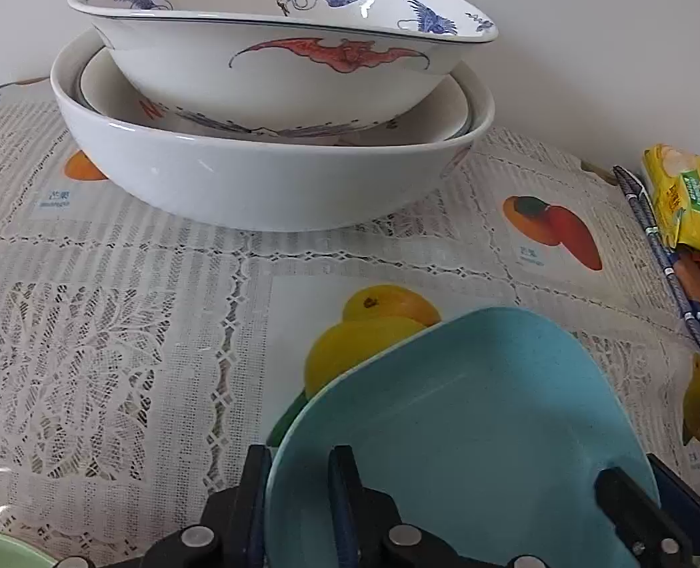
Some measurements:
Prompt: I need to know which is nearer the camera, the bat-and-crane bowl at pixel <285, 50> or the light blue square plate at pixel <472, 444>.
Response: the bat-and-crane bowl

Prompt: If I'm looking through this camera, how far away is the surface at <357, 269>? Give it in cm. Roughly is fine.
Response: That's 17cm.

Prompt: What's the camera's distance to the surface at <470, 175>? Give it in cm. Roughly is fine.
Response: Looks like 25cm.

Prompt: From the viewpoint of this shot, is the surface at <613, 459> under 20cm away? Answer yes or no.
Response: Yes.

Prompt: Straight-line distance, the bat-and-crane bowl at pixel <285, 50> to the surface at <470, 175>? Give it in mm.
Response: Estimated: 171mm.

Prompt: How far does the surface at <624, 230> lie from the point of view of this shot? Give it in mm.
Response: 281mm from the camera.

